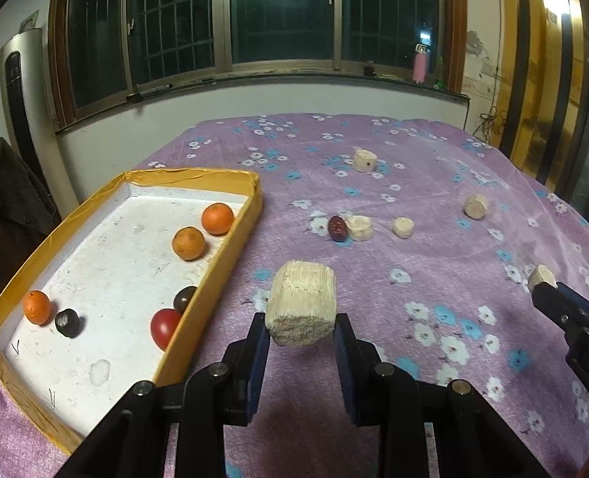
<question>Point to the red date, then give the depth in m.</question>
<answer>column 338, row 229, 0.245 m</answer>
<question>Which is closer: the spot at column 147, row 90, the spot at column 303, row 188?</question>
<answer>spot at column 303, row 188</answer>
<question>At which pixel can you see a pale corn-cob chunk, and how far away, in m?</question>
<answer>column 303, row 305, 0.105 m</answer>
